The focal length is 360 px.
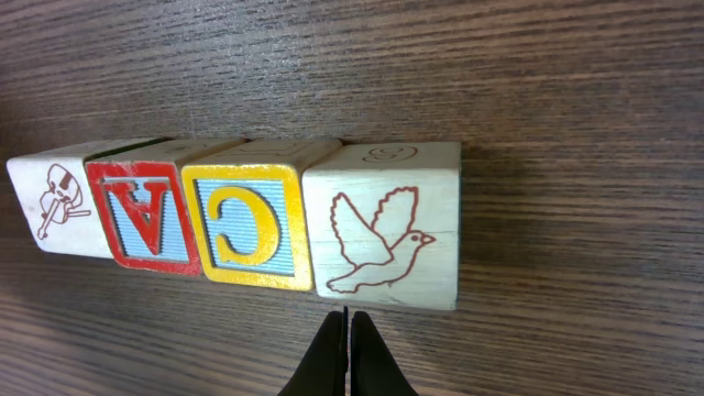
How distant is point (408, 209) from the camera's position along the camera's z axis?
0.065 metres

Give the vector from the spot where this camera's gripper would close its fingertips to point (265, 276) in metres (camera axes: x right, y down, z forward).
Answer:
(-0.019, -0.017, -0.014)

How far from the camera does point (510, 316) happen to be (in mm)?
97

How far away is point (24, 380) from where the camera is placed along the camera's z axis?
197mm

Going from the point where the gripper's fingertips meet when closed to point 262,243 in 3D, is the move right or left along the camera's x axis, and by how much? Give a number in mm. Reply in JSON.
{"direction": "left", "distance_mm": 19}

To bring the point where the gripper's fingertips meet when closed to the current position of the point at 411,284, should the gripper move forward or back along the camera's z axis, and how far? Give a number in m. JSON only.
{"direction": "back", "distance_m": 0.025}

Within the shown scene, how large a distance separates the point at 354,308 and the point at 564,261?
0.061 metres

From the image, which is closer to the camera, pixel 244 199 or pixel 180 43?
pixel 244 199

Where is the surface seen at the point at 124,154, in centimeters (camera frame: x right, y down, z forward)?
(-5.8, -1.1, 9.2)

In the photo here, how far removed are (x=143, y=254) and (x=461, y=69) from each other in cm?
9.1

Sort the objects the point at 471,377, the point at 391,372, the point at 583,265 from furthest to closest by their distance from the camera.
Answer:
1. the point at 471,377
2. the point at 583,265
3. the point at 391,372

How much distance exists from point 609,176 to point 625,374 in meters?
0.055

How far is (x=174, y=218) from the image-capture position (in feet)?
0.277

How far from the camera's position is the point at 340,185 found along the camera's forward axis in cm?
6.8

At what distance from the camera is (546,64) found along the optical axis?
0.251 ft

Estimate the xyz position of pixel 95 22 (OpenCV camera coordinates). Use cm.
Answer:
(-7.7, -5.3, 10.8)

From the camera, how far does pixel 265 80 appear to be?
97mm

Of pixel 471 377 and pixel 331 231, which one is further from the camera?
pixel 471 377

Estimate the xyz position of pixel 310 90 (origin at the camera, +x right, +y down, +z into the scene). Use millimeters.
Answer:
(-10, -28, 94)

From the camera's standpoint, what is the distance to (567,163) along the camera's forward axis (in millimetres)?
81

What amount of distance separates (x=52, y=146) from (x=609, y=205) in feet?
0.585

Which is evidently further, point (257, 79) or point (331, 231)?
point (257, 79)

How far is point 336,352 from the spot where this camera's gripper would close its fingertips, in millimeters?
26

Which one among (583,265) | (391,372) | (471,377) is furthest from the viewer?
(471,377)

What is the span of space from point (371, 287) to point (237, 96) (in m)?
0.066

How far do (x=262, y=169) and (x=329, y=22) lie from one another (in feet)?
0.139

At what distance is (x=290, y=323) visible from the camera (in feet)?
0.403
